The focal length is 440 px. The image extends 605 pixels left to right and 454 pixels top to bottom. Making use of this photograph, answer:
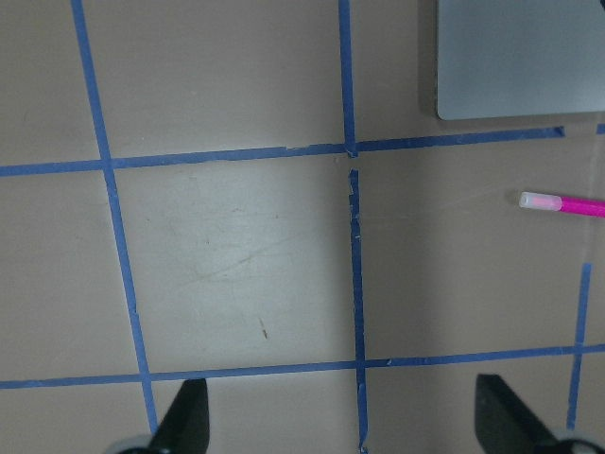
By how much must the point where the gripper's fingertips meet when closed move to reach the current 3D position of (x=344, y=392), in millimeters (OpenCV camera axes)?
(32, 128, 337)

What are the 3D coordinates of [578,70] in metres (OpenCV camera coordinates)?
(0.252, -0.146, 0.402)

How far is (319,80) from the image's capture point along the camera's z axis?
1.350 feet

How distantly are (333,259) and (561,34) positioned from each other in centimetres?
29.7

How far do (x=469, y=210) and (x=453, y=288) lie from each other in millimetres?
86

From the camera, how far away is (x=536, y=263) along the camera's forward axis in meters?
0.458

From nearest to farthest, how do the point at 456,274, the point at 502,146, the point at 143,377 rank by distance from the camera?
1. the point at 502,146
2. the point at 456,274
3. the point at 143,377

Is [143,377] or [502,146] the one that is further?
[143,377]

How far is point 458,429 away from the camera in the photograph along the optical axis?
51.1 centimetres

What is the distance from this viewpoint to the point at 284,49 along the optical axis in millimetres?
404

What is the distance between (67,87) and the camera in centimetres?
41.2

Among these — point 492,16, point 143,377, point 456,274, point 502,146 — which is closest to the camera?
point 492,16

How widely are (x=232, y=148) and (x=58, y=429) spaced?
39.0 cm

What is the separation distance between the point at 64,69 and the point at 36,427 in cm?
40.4

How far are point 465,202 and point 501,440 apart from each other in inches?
13.53

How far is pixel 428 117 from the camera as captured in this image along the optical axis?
0.420 metres

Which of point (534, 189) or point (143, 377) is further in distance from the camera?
point (143, 377)

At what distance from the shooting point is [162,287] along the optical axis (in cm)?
46.4

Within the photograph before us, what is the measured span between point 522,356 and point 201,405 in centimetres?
45.3

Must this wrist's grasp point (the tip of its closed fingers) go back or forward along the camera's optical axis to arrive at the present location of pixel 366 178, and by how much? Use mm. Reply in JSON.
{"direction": "forward", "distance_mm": 275}

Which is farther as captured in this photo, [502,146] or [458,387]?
[458,387]

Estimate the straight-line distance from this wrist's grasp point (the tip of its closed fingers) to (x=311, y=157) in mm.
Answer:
298

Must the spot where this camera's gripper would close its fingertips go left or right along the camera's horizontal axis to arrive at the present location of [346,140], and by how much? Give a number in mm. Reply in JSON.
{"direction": "right", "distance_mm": 28}

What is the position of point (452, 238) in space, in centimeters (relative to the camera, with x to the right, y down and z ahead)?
(15.2, 1.0, 45.1)

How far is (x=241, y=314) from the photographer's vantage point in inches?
18.61

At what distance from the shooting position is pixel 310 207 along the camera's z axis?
443 mm

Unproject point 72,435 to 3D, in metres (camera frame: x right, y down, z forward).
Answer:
(-0.273, 0.242, 0.512)
